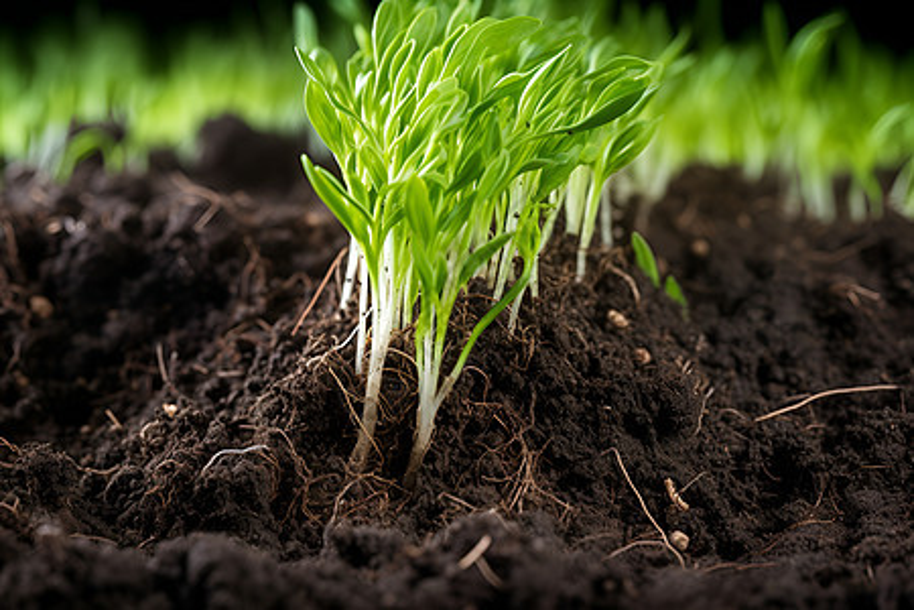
Input: Before I do anything, I need to know how wide the white stem at (510, 245) is. Give it in centimeters. Tell me briefly.
Output: About 0.2 cm across.
Input: How long is the green seedling at (655, 271) in reality? Give it in centimeters. Tell me briefly.
Output: My estimate is 1.8 cm.
Input: how long the small root fragment at (825, 397) is? Give it in centimeters. Tell me briefly.
Output: Around 2.7 cm, longest side.
Input: Compute the real length of the green leaf at (338, 202). Give it in centimeters. Tell me briefly.
Output: 1.7 cm.
Input: Along the viewing direction, how far away is the green leaf at (338, 202)? Give it in centimeters. Tell me briefly.
Output: Looks like 19.0 cm.
Input: Before I do anything, I need to know how wide the small root fragment at (825, 397) is. Give it in centimeters. Tell me briefly.
Output: Around 0.1 cm across.
